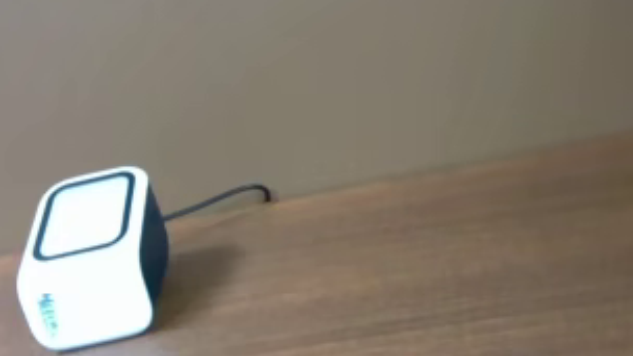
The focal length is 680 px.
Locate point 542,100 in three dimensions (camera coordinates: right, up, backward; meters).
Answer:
(0.200, 0.068, -0.583)

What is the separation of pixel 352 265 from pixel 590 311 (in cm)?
17.8

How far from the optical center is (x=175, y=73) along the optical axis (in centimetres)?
60.0

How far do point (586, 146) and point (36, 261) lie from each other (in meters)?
0.45

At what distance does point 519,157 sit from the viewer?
595mm

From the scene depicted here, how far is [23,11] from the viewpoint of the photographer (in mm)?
586

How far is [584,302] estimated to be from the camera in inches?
15.43

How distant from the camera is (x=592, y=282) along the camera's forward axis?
1.334 ft

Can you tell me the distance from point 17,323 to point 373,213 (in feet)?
0.98

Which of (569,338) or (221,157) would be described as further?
(221,157)

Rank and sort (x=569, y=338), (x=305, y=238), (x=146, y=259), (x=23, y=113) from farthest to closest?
1. (x=23, y=113)
2. (x=305, y=238)
3. (x=146, y=259)
4. (x=569, y=338)

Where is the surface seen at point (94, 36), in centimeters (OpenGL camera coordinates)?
(-18.5, 11.9, -59.1)

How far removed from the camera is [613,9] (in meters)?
0.55

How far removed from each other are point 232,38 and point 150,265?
20.3 cm

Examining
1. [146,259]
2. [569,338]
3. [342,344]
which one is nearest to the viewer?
[569,338]

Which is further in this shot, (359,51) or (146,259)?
(359,51)

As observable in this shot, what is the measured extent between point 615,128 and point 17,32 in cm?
52.5

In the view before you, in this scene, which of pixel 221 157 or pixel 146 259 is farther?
pixel 221 157

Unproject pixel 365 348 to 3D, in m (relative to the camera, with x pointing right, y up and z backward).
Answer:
(0.031, -0.104, -0.408)

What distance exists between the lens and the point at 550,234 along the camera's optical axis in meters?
0.47

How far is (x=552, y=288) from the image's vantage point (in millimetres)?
413

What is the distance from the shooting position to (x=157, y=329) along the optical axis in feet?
1.60

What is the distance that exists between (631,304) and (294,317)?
0.705 feet
